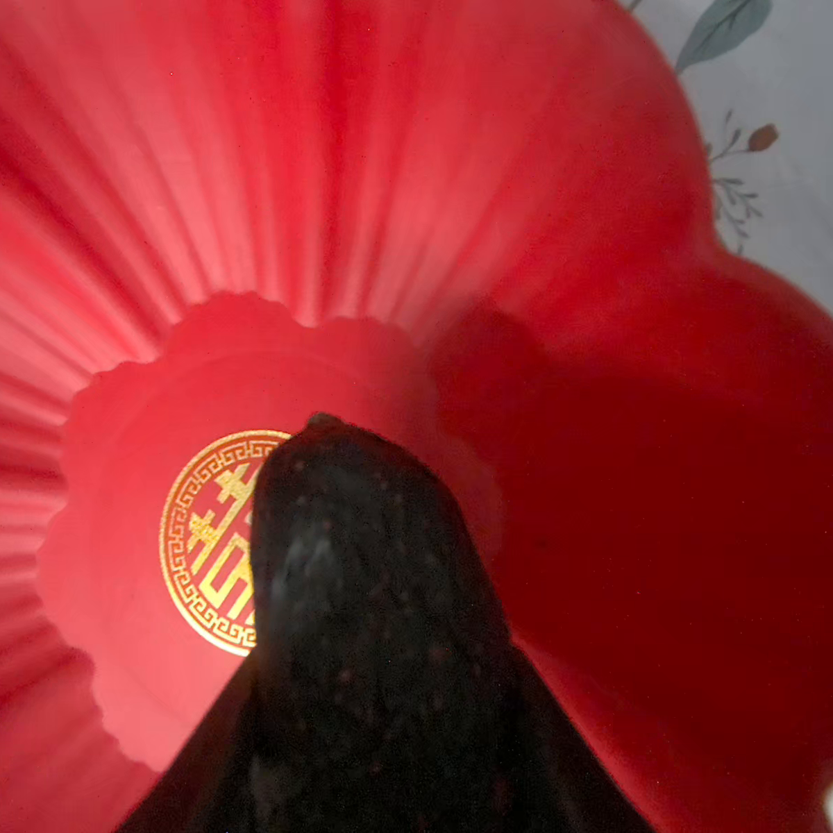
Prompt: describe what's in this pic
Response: A dark, bumpy object that looks like an avocado is held over a red scalloped dish with a gold emblem in its middle.

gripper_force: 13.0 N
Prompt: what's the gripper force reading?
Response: 13.0 N

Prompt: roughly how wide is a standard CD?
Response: A standard CD is about 12 cm across.

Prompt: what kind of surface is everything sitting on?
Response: White surface with a leafy plant print

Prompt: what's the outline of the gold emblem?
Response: Round, partly hidden

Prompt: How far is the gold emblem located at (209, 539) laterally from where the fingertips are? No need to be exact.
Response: 5 centimetres to the left

